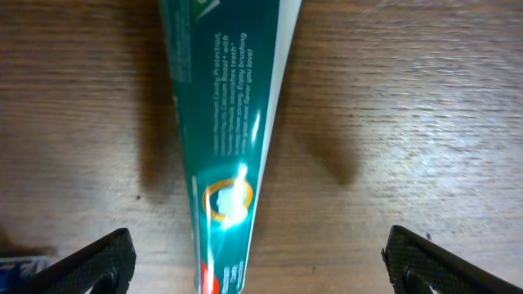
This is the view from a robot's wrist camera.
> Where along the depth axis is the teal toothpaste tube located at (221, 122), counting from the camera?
6.4cm
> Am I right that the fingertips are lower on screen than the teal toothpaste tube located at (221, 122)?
yes
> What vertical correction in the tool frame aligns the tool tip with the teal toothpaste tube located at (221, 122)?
up by 4.9cm
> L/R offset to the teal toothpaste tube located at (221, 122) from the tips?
left by 0.9cm
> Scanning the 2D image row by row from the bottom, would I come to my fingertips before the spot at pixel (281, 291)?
no
